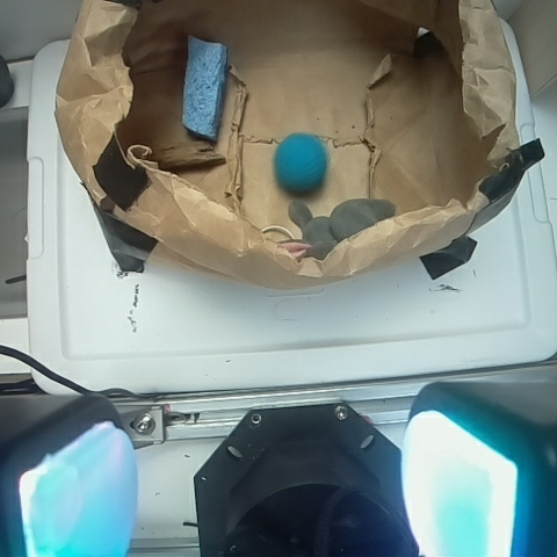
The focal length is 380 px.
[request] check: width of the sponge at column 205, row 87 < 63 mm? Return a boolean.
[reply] True
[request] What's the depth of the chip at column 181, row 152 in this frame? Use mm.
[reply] 285 mm.
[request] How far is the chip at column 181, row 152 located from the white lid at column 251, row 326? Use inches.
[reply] 5.5 in.
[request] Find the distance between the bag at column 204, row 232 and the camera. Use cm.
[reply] 17.3 cm.
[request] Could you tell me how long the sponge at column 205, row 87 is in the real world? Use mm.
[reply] 67 mm.
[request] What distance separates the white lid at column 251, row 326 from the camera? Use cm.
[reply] 29.1 cm.
